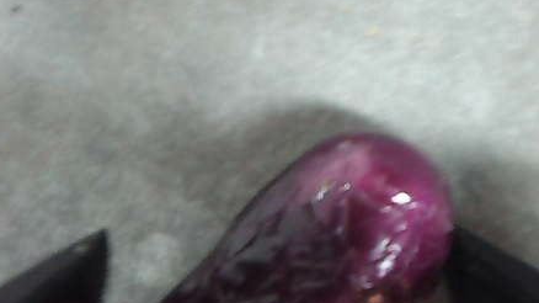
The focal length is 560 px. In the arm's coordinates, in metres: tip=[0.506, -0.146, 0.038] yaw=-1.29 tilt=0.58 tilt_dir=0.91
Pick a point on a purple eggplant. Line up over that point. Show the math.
Purple eggplant: pixel (324, 266)
Going straight down, the gripper lands at: (274, 245)
Offset right in the picture ≈ 0.017 m
Offset up in the picture ≈ -0.002 m
Picture right, in the arm's axes = (cos(yaw), sin(yaw)) = (cos(-1.29), sin(-1.29)) = (0.277, -0.961)
Picture up, in the arm's axes = (-sin(yaw), cos(yaw)) = (0.961, 0.277)
Move = offset right · picture right + offset up · picture up = 0.017 · (0.277, -0.961) + (-0.002) · (0.961, 0.277) = (0.003, -0.017) m
New position = tip + move = (0.506, -0.146) + (0.003, -0.017) = (0.509, -0.163) m
Distance to move = √(0.003² + (-0.017)²) = 0.017 m
Lined up to begin with (within 0.02 m)? 0.017 < 0.02, so yes
